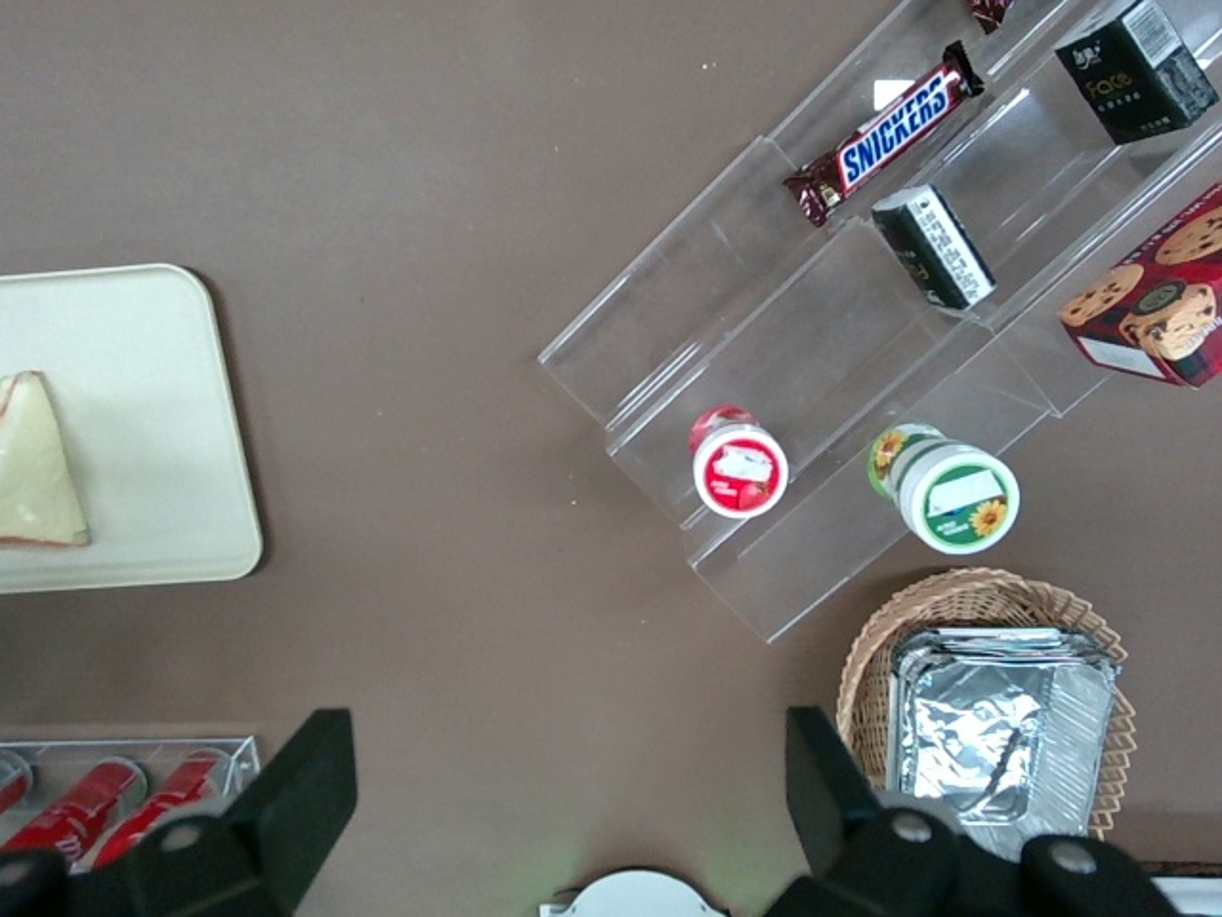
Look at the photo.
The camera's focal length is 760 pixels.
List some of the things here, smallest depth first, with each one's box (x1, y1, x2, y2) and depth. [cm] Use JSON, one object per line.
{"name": "white red cup", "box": [689, 405, 789, 520], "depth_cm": 39.6}
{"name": "chocolate bar", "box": [873, 185, 995, 309], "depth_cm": 41.4}
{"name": "chocolate bar", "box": [785, 42, 983, 225], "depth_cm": 48.4}
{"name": "clear plastic bin", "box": [540, 0, 1090, 426], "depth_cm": 56.3}
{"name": "clear plastic tiered tray", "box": [540, 0, 1222, 640], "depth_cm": 58.5}
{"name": "clear plastic bin", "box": [684, 128, 1222, 640], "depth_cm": 59.2}
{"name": "wicker basket", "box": [836, 569, 1136, 839], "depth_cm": 62.1}

